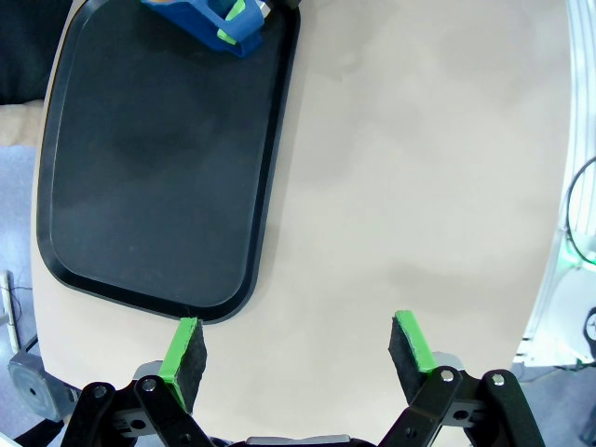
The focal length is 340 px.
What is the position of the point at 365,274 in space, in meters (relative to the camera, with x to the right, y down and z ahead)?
(0.064, 0.042, 0.311)

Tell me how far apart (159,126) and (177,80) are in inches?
1.87

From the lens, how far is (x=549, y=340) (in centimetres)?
44.2

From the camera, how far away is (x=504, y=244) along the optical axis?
11.81 inches

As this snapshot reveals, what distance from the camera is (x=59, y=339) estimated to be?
34.4 cm

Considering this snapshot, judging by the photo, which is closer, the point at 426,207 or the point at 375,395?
the point at 426,207

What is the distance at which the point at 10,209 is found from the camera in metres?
1.247

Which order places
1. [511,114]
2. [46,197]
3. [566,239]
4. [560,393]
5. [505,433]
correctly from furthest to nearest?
[560,393] > [566,239] > [46,197] > [511,114] > [505,433]

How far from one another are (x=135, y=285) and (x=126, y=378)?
130 mm

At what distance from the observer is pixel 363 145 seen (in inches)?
11.55

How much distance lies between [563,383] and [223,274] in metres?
1.872

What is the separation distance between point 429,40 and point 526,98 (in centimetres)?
12.0

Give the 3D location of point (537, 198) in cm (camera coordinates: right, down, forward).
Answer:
(25.3, -3.2, 29.0)

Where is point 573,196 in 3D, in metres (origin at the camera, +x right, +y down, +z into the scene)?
(0.447, -0.054, 0.414)

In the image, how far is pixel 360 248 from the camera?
308 millimetres

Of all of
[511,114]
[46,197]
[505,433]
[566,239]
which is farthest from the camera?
[566,239]

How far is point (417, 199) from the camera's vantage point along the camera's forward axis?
298 millimetres

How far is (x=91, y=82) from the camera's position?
11.49 inches

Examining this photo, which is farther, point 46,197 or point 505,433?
point 46,197

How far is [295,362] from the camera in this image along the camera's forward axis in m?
0.329

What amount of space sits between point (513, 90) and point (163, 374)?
37.1 cm

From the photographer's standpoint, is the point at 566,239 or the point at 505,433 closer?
the point at 505,433

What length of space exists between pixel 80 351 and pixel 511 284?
1.675 ft
